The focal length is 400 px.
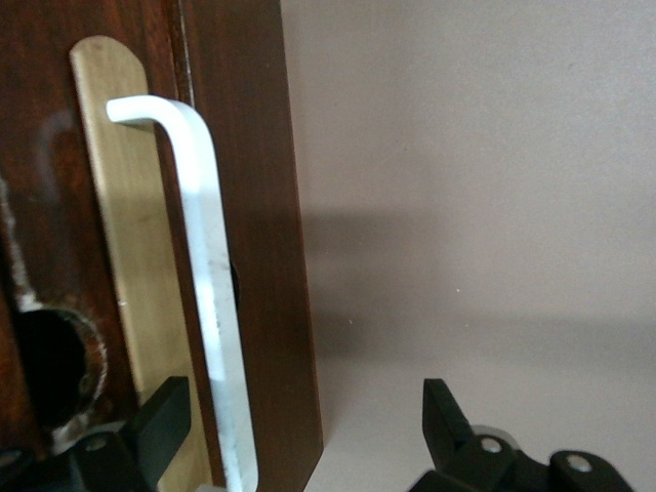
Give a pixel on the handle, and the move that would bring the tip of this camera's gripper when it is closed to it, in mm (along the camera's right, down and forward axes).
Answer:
(210, 287), offset (-30, -50, -31)

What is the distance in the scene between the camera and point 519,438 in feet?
0.878

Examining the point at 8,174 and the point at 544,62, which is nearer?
the point at 8,174

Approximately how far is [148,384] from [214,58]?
0.150 meters

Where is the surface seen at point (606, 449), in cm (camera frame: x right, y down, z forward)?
(17.4, 12.6, 25.0)

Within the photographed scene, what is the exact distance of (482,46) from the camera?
22.7 centimetres

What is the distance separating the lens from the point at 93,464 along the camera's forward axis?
97 mm

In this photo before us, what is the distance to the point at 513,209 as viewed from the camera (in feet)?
0.785

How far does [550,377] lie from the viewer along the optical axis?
25.2 centimetres

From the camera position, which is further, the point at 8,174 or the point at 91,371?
the point at 91,371

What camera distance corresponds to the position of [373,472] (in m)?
0.314

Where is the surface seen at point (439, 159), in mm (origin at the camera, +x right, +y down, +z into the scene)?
(68, -57, 248)

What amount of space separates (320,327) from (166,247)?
0.553ft

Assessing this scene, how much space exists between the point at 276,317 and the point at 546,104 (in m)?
0.200

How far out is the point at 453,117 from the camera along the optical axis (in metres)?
0.240

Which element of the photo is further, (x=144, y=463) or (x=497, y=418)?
(x=497, y=418)

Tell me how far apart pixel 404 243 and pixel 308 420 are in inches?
5.86

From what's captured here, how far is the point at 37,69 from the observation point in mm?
116
